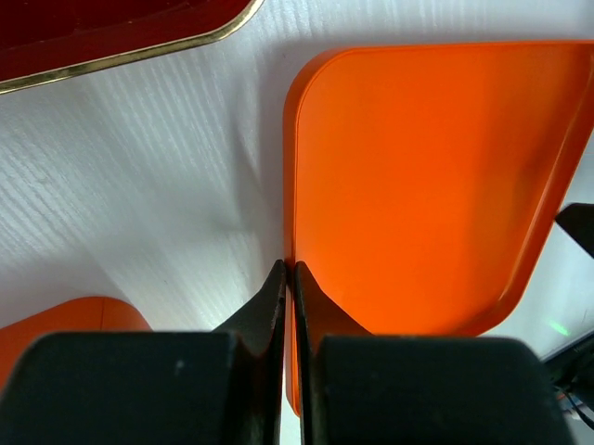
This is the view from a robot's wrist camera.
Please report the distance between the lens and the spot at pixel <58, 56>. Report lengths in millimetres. ~97 mm
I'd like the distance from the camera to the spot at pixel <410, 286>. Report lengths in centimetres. ~21.8 cm
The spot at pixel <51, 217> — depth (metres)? ~0.127 m
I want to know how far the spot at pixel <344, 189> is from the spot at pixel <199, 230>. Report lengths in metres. ~0.066 m
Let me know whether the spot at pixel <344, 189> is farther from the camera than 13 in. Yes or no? no
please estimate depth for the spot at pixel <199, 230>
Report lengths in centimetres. ~15.1 cm
